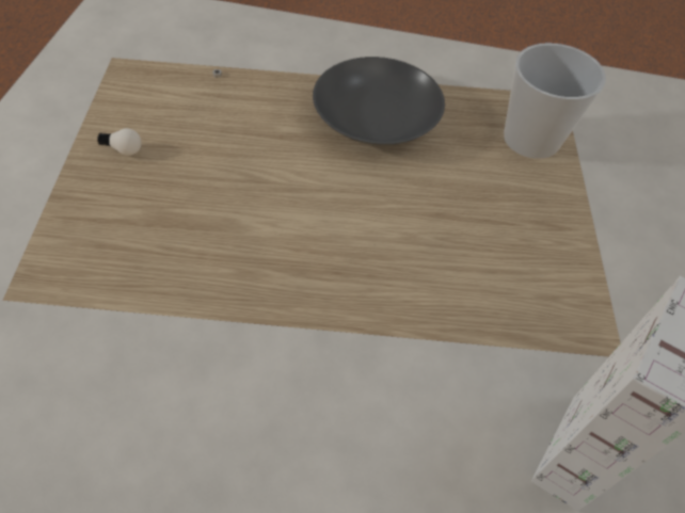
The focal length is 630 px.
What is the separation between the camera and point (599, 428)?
15.61 inches

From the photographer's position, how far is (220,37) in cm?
80.5

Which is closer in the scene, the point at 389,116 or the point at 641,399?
the point at 641,399

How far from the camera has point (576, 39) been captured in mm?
2388

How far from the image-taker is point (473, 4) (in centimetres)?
248.9

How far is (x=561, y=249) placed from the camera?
63.4cm

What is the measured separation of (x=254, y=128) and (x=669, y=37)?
7.449ft

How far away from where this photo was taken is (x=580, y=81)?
0.685 metres

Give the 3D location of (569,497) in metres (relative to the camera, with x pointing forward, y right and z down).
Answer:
(0.475, 0.167, 0.178)

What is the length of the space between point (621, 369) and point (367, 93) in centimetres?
46.2

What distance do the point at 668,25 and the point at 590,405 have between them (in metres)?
2.515

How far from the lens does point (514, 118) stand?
68.3 centimetres

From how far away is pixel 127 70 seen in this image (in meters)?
0.755

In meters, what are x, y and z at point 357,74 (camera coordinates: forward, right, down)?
(0.752, 0.018, -0.216)

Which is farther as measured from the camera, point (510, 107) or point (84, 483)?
point (510, 107)

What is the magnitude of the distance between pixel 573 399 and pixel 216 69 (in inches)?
21.09
